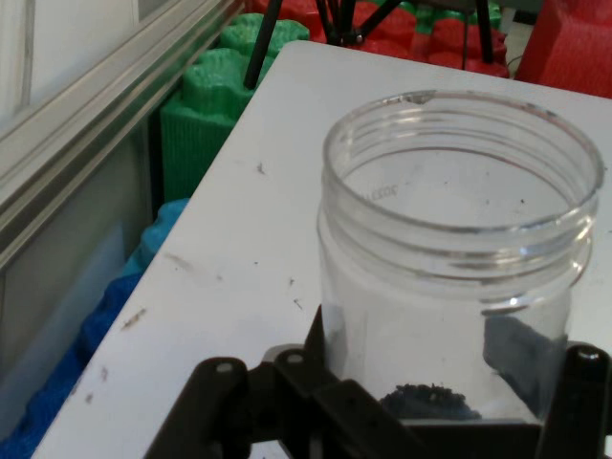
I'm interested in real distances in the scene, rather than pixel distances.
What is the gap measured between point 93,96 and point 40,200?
139 mm

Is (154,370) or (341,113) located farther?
(341,113)

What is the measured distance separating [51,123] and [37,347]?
29.1cm

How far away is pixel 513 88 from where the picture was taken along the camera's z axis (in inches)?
26.08

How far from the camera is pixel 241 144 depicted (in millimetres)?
493

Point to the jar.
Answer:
(460, 257)

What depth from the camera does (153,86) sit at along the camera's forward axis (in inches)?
25.01

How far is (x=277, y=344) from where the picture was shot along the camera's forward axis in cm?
33.2

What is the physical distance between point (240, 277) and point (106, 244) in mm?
475

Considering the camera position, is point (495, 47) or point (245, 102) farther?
point (495, 47)

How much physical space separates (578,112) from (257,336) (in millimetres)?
475

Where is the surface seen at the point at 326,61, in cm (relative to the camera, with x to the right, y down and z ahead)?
(2.3, -18.9, 65.4)

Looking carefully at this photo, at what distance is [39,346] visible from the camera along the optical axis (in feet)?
2.188

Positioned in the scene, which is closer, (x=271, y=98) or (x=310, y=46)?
(x=271, y=98)

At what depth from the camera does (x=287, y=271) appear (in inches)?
14.98

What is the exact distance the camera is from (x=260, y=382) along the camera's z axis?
0.460 ft

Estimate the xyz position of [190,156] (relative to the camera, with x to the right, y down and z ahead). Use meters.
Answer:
(-0.144, -0.092, 0.725)

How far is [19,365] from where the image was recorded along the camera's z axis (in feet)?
2.070
